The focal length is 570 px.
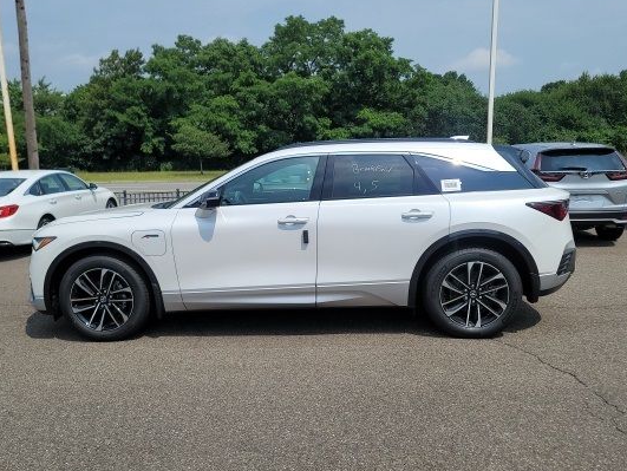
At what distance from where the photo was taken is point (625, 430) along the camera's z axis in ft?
10.7

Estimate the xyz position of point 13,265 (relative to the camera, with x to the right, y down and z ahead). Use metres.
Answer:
(-4.72, 0.46, 8.82)

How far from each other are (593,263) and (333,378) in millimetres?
5477

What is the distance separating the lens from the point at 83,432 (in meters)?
3.32

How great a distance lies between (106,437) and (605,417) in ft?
9.70

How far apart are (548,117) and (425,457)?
53.4m

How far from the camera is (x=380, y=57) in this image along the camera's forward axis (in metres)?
51.2

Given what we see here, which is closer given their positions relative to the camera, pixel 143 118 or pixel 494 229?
pixel 494 229

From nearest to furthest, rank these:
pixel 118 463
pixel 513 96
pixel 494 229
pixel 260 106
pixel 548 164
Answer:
pixel 118 463 < pixel 494 229 < pixel 548 164 < pixel 260 106 < pixel 513 96

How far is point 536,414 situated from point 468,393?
453 millimetres

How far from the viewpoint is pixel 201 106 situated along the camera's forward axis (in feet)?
167

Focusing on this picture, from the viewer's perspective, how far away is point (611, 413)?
137 inches

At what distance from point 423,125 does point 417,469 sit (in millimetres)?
48875

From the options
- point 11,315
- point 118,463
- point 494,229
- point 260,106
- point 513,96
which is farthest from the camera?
point 513,96

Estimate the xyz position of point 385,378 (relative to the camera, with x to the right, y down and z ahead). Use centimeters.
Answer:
(51, 102, 405)

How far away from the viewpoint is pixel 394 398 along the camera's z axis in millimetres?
3716

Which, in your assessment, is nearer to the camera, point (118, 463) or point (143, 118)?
point (118, 463)

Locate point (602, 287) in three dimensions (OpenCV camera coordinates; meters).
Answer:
(3.33, 0.60, 6.65)

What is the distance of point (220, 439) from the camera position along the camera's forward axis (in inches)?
127

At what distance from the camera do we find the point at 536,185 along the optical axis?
5130mm

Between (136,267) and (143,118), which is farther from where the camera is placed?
(143,118)

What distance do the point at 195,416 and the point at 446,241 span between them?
2.53 m

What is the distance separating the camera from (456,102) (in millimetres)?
47312
